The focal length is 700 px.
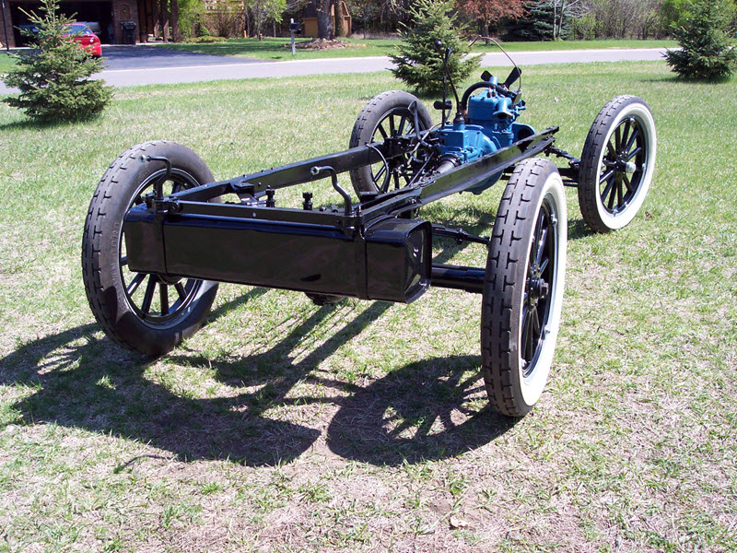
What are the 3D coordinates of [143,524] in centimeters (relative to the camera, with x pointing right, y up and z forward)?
(-85, -94, 265)

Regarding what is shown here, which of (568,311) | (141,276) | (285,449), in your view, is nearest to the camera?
(285,449)

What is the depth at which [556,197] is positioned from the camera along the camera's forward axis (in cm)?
338

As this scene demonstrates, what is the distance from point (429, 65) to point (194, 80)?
23.7 ft

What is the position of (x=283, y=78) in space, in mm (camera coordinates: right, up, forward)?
(-2208, 5119, 18156)

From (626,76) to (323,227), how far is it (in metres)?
16.9

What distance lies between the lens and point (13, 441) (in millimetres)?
3160

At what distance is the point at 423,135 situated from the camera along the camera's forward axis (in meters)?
5.24

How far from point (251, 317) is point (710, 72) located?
15517 millimetres

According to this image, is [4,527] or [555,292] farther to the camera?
[555,292]

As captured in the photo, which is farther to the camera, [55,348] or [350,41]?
[350,41]

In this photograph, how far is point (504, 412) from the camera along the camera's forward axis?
10.2ft

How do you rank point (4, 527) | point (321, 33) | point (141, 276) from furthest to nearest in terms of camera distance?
point (321, 33), point (141, 276), point (4, 527)

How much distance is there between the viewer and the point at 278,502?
2.79 meters

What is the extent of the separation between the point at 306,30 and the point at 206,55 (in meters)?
15.3

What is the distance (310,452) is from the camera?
312cm

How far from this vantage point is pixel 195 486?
2.87 meters

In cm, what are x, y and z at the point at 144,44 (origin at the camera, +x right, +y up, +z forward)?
(-1086, 1122, 3394)

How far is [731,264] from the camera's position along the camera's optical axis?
5.17m

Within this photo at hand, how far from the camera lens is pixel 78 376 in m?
3.77

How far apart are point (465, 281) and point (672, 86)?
14517mm

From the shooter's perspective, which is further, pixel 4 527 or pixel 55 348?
pixel 55 348

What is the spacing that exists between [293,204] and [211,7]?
36758 millimetres
